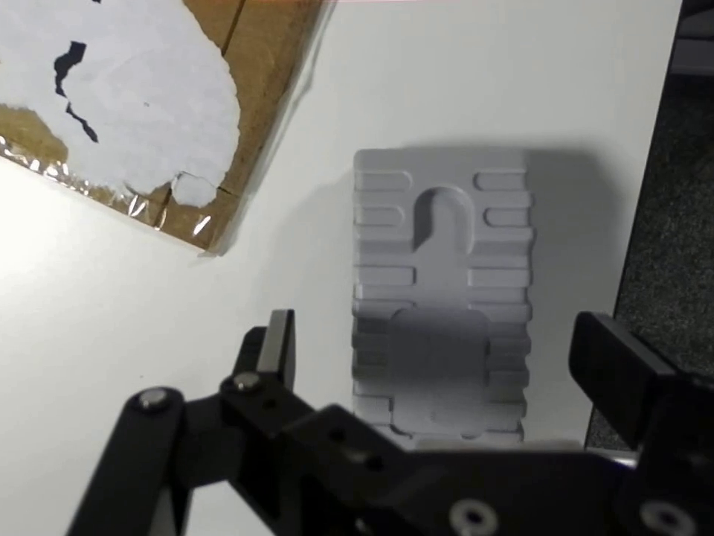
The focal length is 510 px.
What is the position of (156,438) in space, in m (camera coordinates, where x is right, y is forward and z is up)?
(-0.037, 0.093, -0.032)

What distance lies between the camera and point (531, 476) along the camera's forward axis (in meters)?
0.085

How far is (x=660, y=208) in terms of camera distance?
92.1 cm

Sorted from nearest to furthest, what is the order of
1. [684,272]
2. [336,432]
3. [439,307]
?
[336,432] → [439,307] → [684,272]

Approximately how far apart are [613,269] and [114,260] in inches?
7.97

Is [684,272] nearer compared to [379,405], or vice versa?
[379,405]

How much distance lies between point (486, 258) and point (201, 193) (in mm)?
115

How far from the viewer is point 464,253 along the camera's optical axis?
0.151 metres

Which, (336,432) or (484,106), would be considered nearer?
(336,432)

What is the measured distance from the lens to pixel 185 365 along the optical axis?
21.9 centimetres

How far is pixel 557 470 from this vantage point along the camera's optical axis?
0.087m

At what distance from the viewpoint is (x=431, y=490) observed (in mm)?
78

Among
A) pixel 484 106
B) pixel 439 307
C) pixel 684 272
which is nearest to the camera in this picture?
pixel 439 307

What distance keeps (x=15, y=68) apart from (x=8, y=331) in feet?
0.365

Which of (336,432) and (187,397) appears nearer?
(336,432)

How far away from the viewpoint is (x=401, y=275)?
15.1 centimetres

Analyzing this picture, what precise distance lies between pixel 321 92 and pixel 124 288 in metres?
0.116

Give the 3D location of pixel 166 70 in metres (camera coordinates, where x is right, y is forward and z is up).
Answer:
(-0.073, 0.193, 0.076)

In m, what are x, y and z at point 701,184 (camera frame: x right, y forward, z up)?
(0.595, 0.910, 0.145)

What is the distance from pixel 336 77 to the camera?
0.638ft

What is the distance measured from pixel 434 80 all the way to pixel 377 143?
1.23 inches

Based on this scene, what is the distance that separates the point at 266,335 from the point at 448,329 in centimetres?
5.3

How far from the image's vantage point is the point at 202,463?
0.342 feet
